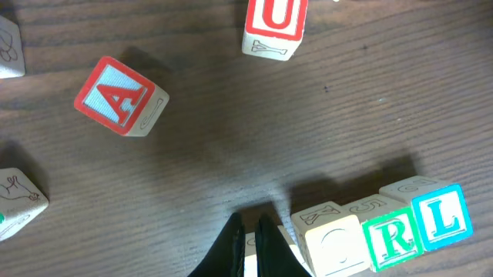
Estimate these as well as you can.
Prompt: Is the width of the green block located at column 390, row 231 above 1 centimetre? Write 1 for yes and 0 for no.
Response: 1

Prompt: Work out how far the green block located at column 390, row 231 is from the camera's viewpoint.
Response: About 131 millimetres.

